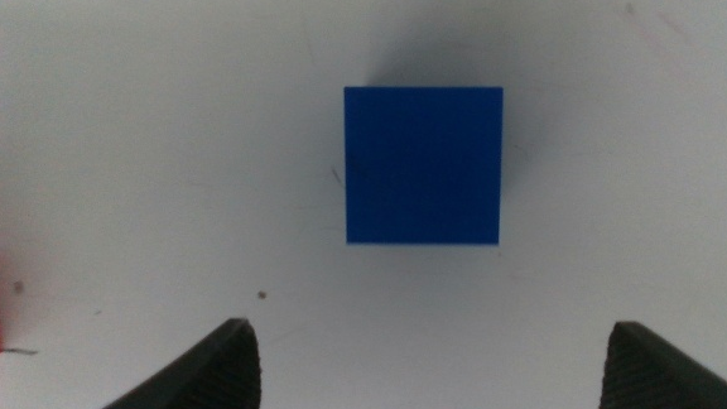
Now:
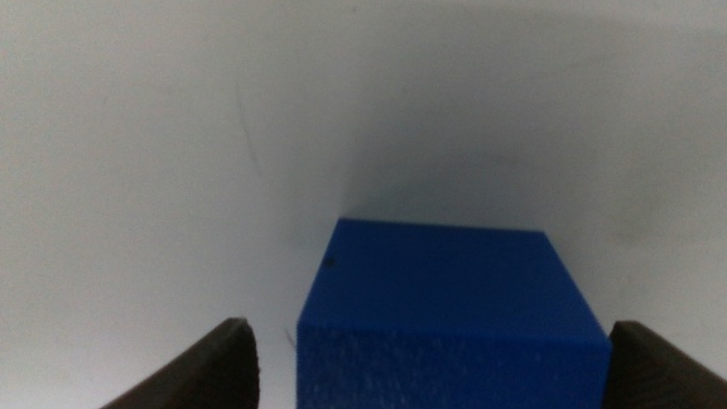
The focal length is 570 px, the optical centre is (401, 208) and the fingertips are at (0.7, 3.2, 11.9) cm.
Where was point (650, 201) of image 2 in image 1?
[551, 65]
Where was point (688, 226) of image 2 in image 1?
[577, 80]
